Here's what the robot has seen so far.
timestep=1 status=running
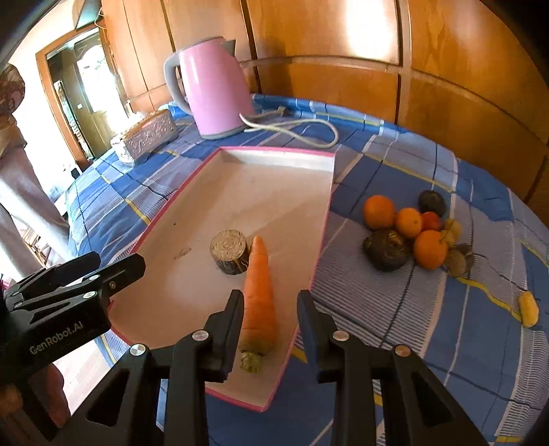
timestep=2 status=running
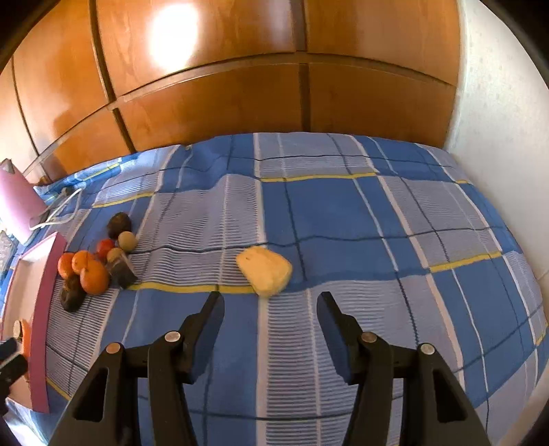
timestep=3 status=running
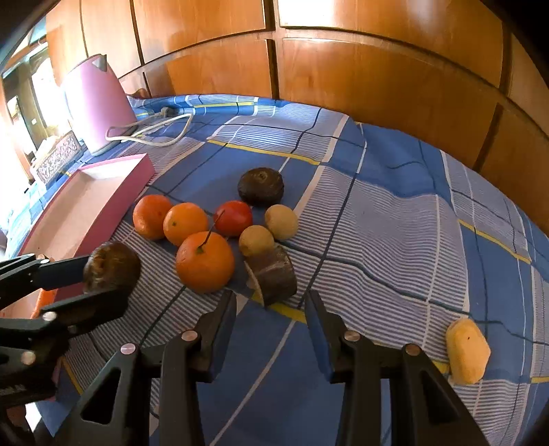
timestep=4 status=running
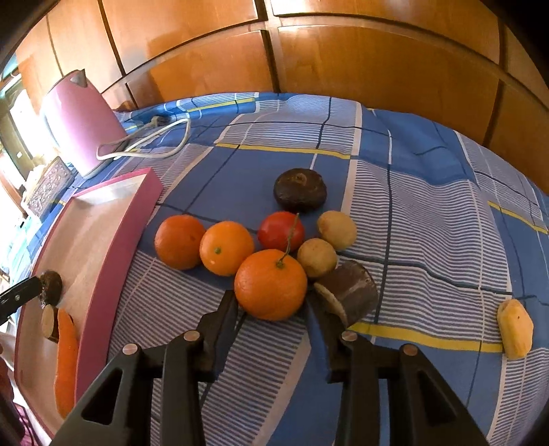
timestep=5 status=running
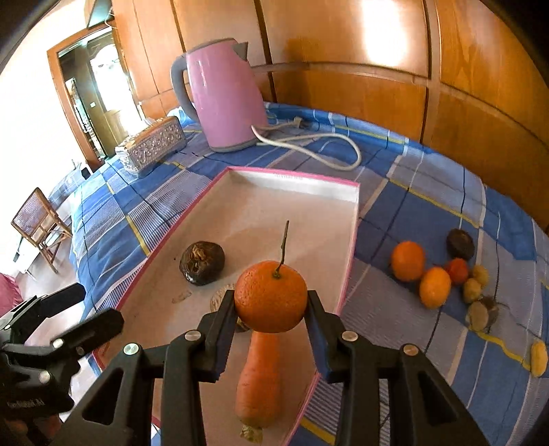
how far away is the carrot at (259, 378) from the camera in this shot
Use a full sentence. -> Along the camera's viewing axis, the carrot at (259, 378) is 12.0 cm out.
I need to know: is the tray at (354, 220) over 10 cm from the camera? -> yep
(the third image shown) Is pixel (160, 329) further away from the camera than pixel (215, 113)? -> nope
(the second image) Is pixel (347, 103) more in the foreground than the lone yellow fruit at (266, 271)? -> nope
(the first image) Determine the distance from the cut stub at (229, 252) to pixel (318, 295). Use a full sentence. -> The cut stub at (229, 252) and pixel (318, 295) are 8.9 cm apart.
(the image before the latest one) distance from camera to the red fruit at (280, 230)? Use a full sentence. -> The distance between the lens and the red fruit at (280, 230) is 13.6 cm.
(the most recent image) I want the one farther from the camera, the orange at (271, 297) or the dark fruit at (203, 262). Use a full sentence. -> Of the orange at (271, 297) and the dark fruit at (203, 262), the camera is farther from the dark fruit.
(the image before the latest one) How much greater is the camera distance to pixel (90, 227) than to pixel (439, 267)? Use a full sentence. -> Measured from the camera, pixel (90, 227) sits behind pixel (439, 267) by 8.2 cm.
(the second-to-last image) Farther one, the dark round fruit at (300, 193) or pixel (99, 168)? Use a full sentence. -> Ranking the dark round fruit at (300, 193) and pixel (99, 168) by depth, the farther comes out as pixel (99, 168).
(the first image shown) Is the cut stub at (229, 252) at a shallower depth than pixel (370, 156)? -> yep
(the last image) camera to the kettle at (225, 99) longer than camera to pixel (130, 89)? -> nope
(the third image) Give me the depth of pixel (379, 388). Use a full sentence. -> The camera's distance to pixel (379, 388) comes out to 4.7 cm.
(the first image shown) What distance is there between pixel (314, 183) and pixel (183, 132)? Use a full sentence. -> Pixel (314, 183) and pixel (183, 132) are 46.4 cm apart.
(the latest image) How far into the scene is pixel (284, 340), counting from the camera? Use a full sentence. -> The depth of pixel (284, 340) is 15.8 cm.
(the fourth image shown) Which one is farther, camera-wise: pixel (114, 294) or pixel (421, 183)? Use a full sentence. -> Out of pixel (114, 294) and pixel (421, 183), the one further from the camera is pixel (421, 183).
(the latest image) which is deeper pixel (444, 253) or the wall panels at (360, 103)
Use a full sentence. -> Measured from the camera, the farther of pixel (444, 253) and the wall panels at (360, 103) is the wall panels at (360, 103).
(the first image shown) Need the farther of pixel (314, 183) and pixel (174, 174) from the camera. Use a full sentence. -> As for pixel (314, 183) and pixel (174, 174), the farther away is pixel (174, 174).
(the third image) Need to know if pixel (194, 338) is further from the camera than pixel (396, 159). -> nope
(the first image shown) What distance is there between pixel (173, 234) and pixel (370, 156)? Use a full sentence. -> A straight line from pixel (173, 234) to pixel (370, 156) would be 32.9 cm long.
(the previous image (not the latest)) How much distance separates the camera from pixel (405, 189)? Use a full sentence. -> The distance between the lens and pixel (405, 189) is 16.1 cm.
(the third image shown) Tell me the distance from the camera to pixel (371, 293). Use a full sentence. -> The depth of pixel (371, 293) is 13.1 cm.
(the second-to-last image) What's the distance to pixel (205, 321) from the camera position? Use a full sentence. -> Pixel (205, 321) sits 8.8 cm from the camera.
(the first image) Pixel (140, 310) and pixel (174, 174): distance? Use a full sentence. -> The vector from pixel (140, 310) to pixel (174, 174) has a length of 26.7 cm.
